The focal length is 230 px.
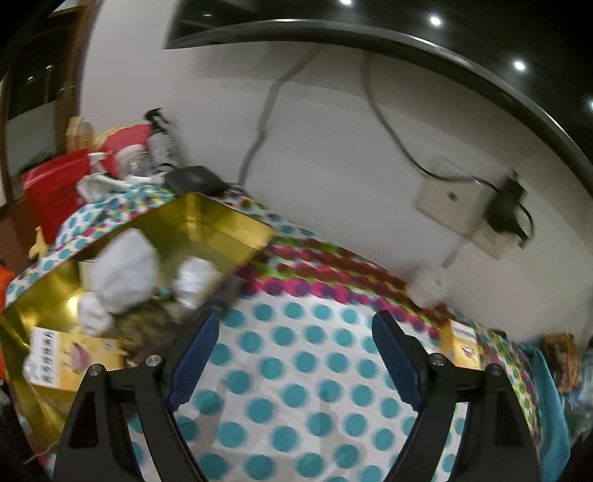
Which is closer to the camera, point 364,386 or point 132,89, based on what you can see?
point 364,386

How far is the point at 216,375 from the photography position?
0.173 meters

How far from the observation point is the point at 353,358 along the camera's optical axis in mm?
218

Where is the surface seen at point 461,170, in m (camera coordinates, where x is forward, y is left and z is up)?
(0.237, -0.226, 0.111)

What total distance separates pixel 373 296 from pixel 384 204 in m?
0.136

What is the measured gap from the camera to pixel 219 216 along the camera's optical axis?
12.14 inches

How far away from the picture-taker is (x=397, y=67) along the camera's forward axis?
8.43 inches

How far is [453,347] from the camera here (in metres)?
0.216

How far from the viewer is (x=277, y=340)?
0.719 ft

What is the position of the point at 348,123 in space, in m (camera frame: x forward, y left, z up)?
(0.290, -0.077, 0.187)

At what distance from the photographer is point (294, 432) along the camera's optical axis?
0.481ft

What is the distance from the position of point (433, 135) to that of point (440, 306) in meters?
0.265

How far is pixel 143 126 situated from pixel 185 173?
260 mm

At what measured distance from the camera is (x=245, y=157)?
0.403 meters

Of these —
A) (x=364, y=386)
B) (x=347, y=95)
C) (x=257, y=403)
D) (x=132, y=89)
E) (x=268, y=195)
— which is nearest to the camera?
(x=257, y=403)

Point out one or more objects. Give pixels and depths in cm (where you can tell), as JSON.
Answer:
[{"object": "charger", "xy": [508, 208]}, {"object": "tray", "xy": [222, 219], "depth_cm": 30.9}]

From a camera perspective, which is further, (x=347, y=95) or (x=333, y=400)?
(x=347, y=95)

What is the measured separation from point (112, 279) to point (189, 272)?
3.63 inches
